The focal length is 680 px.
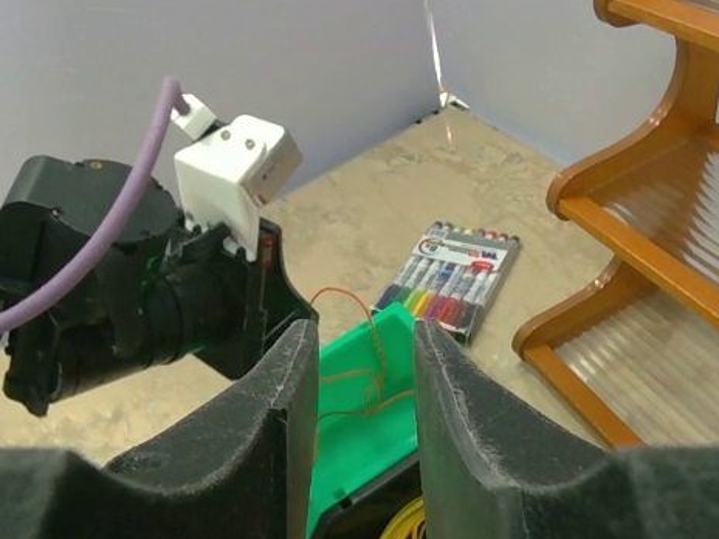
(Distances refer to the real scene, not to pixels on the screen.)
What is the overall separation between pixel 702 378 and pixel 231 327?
371 millimetres

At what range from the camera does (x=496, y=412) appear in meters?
0.091

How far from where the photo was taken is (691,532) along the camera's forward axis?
0.104 feet

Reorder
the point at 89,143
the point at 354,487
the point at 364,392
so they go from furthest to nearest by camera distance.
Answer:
the point at 89,143 > the point at 364,392 > the point at 354,487

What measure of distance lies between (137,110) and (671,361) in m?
0.590

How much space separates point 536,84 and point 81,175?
56.8 centimetres

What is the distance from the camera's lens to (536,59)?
716 millimetres

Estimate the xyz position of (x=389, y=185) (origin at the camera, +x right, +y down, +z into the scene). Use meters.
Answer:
(0.036, -0.100, 0.799)

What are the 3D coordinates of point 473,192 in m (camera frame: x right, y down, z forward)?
(0.128, -0.086, 0.754)

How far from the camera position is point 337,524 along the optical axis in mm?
428

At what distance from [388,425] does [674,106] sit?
1.077 feet

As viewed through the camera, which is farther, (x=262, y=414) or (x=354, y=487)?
(x=354, y=487)

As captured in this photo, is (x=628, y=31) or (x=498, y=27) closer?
(x=628, y=31)

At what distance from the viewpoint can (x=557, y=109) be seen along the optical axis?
2.390 ft

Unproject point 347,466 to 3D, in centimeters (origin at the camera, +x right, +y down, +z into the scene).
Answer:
(-0.9, 15.8, 53.9)

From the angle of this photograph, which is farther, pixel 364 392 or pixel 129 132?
pixel 129 132

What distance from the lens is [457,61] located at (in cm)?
86.2

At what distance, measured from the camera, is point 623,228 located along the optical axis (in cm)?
44.0

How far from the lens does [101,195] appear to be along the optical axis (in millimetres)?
293

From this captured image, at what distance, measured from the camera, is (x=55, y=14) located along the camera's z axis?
0.650 m

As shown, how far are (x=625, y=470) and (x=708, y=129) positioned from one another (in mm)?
531

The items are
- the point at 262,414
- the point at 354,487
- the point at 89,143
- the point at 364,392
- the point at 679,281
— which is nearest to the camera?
the point at 262,414

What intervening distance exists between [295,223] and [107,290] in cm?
49.2
